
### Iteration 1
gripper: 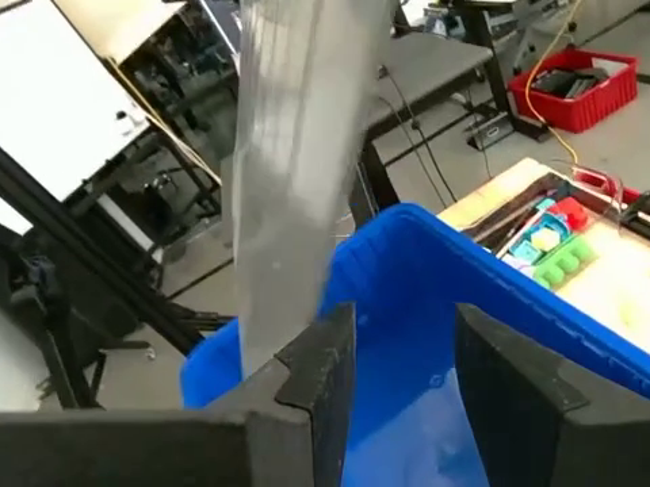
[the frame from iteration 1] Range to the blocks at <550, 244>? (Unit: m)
0.69 m.
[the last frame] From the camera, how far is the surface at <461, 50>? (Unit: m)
1.08 m.

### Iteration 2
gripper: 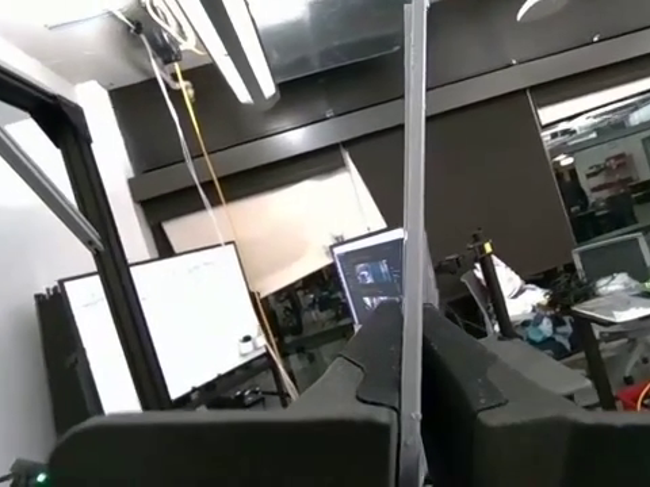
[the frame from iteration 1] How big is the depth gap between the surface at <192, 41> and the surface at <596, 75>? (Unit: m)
1.03 m.

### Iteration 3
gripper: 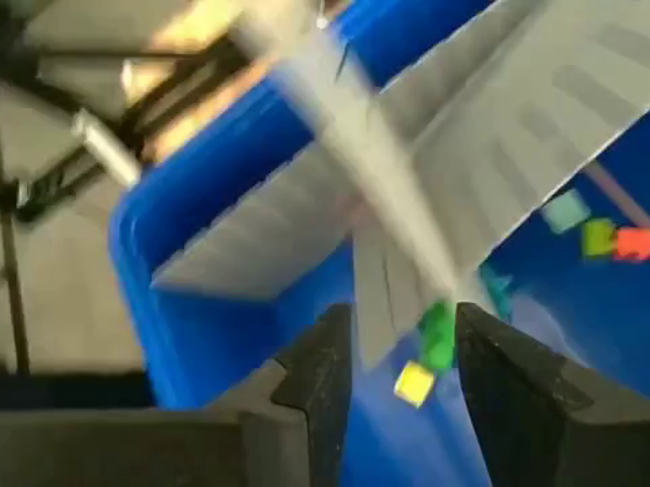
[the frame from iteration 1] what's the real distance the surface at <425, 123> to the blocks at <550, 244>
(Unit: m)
2.64 m.

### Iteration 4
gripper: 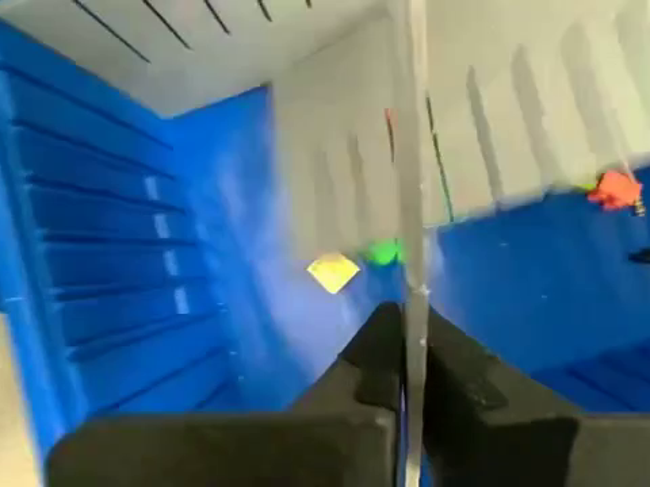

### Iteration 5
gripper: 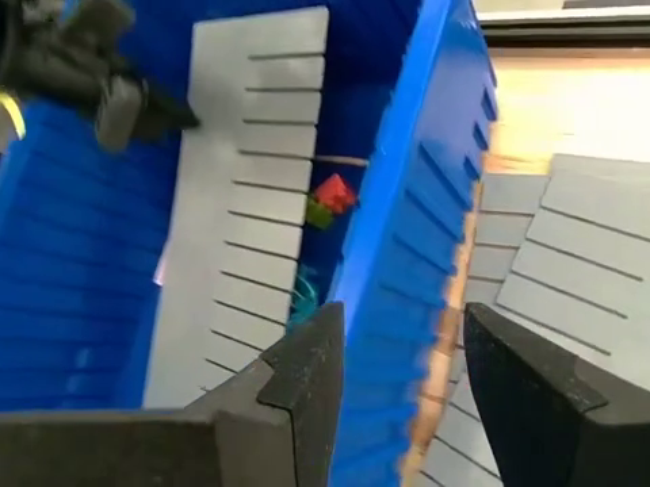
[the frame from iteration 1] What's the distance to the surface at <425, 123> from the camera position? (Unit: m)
3.16 m.
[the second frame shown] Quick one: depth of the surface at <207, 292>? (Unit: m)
3.34 m.
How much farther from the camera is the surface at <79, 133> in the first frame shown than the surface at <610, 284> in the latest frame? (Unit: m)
2.55 m.
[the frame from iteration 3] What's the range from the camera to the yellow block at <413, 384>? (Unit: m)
0.45 m.
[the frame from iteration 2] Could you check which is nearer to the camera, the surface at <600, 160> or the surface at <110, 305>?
The surface at <110, 305>.
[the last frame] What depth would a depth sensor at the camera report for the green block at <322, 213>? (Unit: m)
0.42 m.
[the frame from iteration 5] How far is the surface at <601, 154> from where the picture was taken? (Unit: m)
0.36 m.
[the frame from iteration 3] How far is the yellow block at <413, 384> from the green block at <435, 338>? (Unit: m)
0.07 m.
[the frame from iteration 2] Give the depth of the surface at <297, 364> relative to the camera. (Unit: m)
3.65 m.
